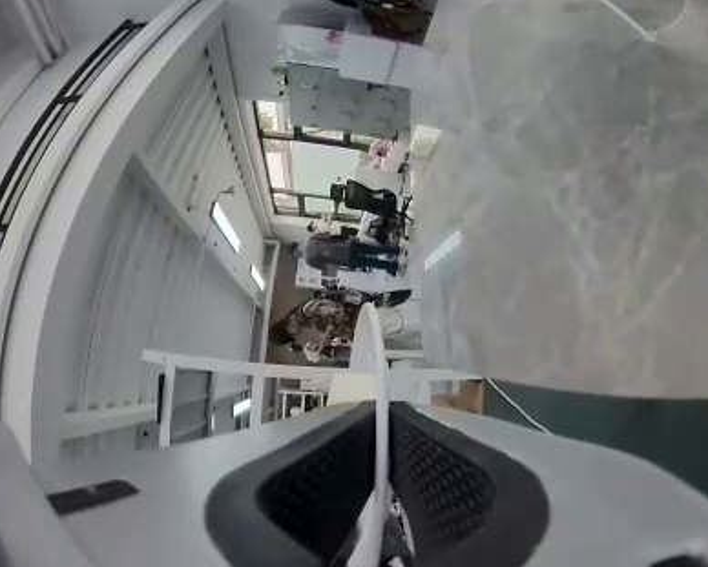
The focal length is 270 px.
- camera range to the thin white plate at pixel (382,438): 0.10 metres
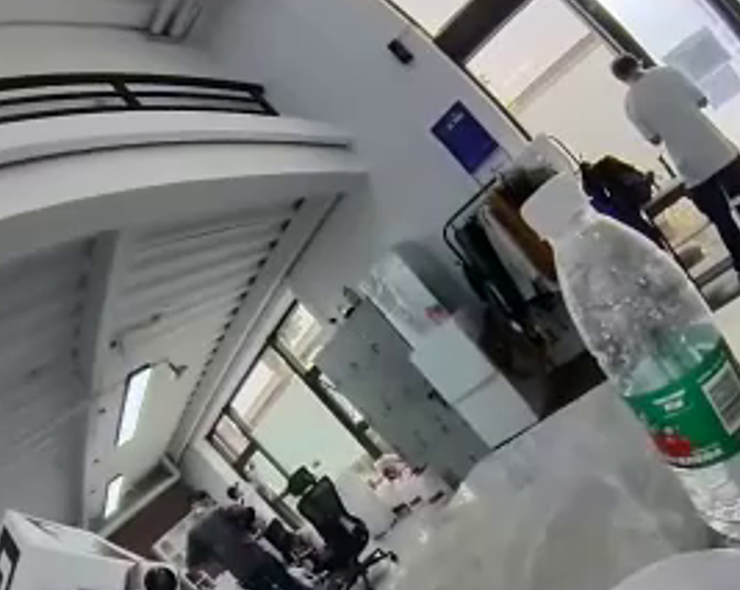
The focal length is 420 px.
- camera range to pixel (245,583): 2.84 metres
